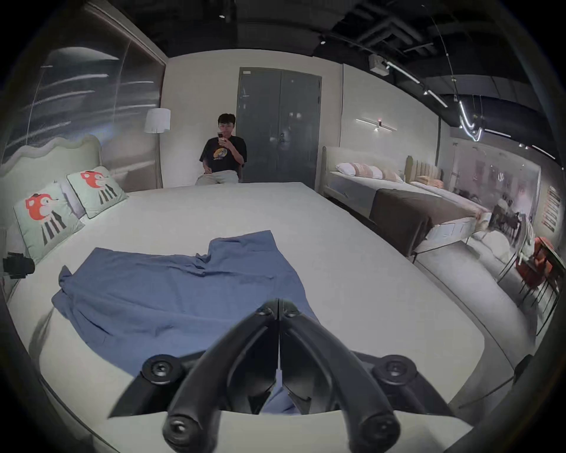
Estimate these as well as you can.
Could you check which is nearer to the camera, the point at (346, 273) or the point at (192, 339)?
=> The point at (192, 339).
Camera-to-point at (238, 168) range?
=> 1.74 m.
Camera-wise, the point at (231, 116) or the point at (385, 130), which is closer?
=> The point at (231, 116).
I want to know how far the point at (381, 160) is from the camera.
=> 2.93 m.
Check whether the distance from the camera to the point at (320, 165) exceeds 2 m. Yes or no?
=> Yes.
